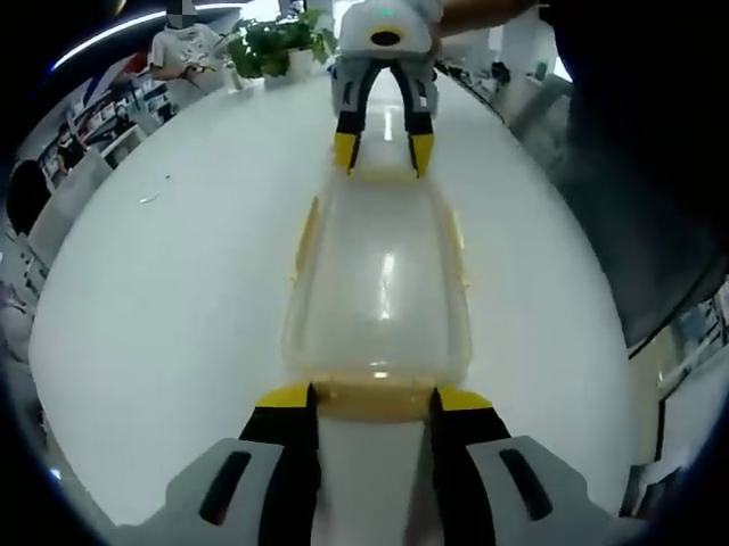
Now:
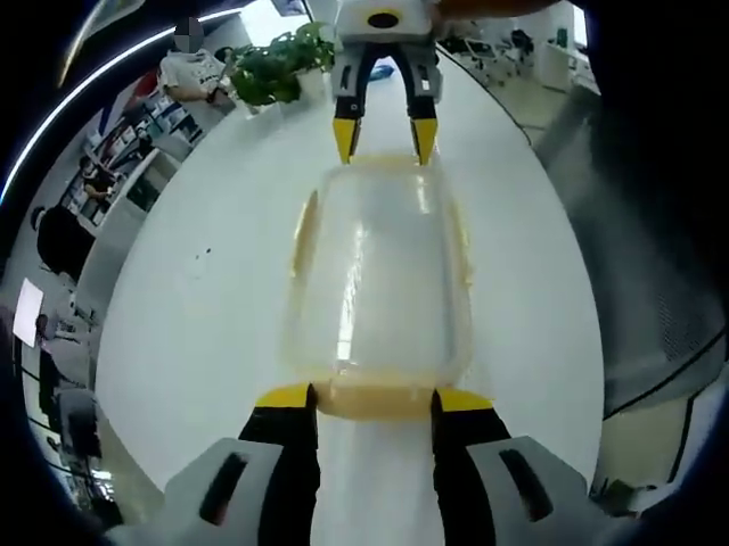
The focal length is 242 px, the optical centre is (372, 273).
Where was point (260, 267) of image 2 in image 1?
[221, 180]
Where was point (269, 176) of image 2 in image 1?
[246, 123]
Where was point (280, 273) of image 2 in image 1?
[243, 181]
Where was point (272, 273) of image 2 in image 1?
[233, 182]
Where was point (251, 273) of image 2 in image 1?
[209, 186]
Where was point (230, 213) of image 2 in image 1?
[200, 150]
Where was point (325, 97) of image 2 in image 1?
[309, 78]
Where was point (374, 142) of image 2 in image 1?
hidden
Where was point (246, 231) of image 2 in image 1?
[213, 158]
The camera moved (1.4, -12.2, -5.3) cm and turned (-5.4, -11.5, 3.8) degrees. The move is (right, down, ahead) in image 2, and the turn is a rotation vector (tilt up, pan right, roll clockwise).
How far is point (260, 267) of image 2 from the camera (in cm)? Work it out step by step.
Match in image 1: (221, 180)
Lens distortion: too large to triangulate
Depth ≈ 32.2 cm
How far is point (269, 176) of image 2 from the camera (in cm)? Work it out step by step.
Match in image 1: (246, 123)
Lens distortion: too large to triangulate
Depth ≈ 43.4 cm
